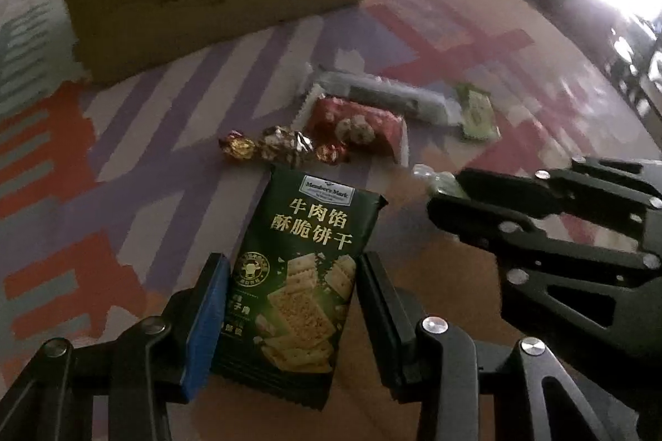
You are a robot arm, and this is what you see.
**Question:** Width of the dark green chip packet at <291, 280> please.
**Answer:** 4.3 centimetres

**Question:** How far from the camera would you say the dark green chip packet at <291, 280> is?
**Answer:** 11.3 centimetres

